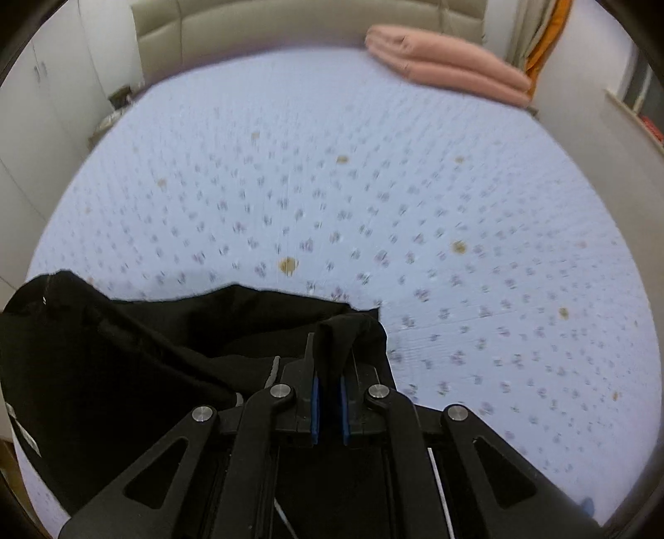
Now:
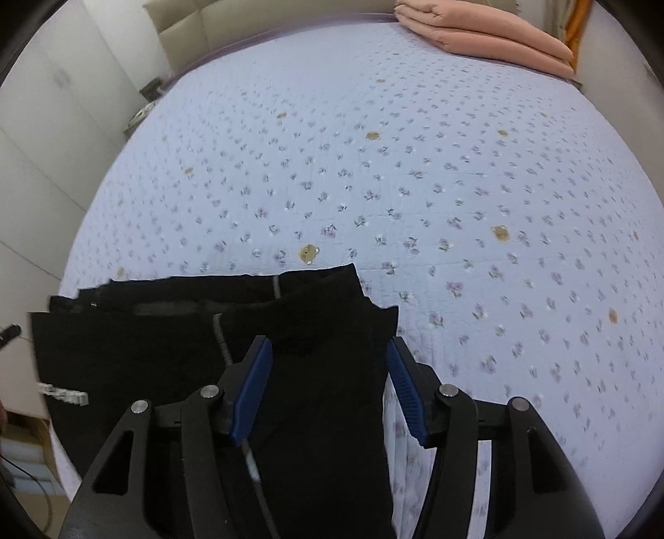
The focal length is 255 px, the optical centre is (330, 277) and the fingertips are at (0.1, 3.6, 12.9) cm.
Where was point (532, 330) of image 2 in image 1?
[492, 327]
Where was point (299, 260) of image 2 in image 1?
[280, 272]
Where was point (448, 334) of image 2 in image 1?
[419, 334]
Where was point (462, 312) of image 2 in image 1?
[430, 314]
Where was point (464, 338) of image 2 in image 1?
[434, 337]
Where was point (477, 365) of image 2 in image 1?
[448, 359]
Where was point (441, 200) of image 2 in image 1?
[406, 218]
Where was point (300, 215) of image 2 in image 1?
[278, 231]
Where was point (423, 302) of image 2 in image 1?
[396, 308]
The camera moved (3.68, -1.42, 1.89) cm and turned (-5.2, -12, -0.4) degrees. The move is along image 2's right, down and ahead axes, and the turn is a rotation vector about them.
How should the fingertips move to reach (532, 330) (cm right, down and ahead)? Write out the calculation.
Same point in image 1: (492, 327)
Lens distortion: too large to triangulate
Depth by eye ≈ 19.9 cm
Right of the camera ≈ 21.0 cm
Down from the camera ≈ 5.4 cm
Offset = (right, down, depth) - fingertips = (21.0, 5.4, 19.9) - (0.1, 3.6, 12.9) = (20.9, 1.8, 7.0) cm
Between the fingers? no
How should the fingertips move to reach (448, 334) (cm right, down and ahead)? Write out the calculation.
Same point in image 1: (419, 334)
Lens distortion: too large to triangulate
Depth by eye ≈ 21.8 cm
Right of the camera ≈ 11.1 cm
Down from the camera ≈ 5.3 cm
Offset = (right, down, depth) - fingertips = (11.1, 5.3, 21.8) - (0.1, 3.6, 12.9) = (11.0, 1.7, 8.9) cm
Between the fingers? no
